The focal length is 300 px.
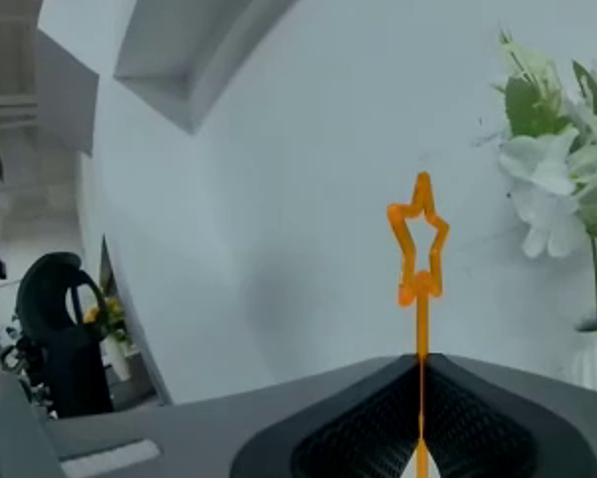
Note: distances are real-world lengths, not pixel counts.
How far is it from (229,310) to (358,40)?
1.761 feet

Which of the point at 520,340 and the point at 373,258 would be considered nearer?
the point at 520,340

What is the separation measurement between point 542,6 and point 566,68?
0.059 meters

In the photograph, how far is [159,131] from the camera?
64.7 centimetres

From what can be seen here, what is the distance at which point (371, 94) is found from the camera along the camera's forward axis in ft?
0.961

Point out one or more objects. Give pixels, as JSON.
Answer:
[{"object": "open star", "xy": [421, 239]}]

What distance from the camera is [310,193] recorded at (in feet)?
1.322

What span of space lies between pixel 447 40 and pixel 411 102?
69 millimetres

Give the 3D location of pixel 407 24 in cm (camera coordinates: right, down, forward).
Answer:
(9.2, -21.4, 24.1)

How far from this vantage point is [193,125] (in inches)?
26.39

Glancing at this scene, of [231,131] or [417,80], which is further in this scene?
[231,131]

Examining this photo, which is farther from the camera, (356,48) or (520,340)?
(356,48)

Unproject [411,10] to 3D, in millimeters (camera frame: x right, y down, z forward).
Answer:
(93, -227, 234)

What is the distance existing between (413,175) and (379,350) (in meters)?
0.230

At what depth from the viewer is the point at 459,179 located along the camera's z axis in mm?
238

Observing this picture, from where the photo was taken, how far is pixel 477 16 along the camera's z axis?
0.186 meters

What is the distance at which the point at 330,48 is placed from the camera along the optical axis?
1.069 ft

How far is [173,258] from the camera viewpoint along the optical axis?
0.607 m
